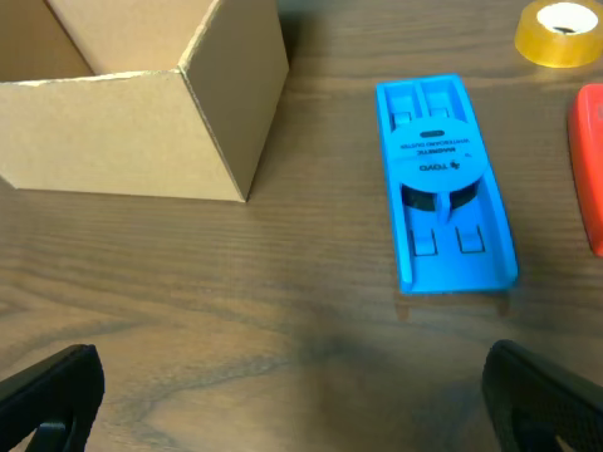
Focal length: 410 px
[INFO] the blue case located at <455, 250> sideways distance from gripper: right by 8.3 centimeters
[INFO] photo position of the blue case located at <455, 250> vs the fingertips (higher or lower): higher
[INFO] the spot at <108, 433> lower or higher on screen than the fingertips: lower
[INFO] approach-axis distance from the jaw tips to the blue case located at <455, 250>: 10.9 centimeters
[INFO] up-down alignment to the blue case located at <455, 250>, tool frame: down by 2.6 centimeters
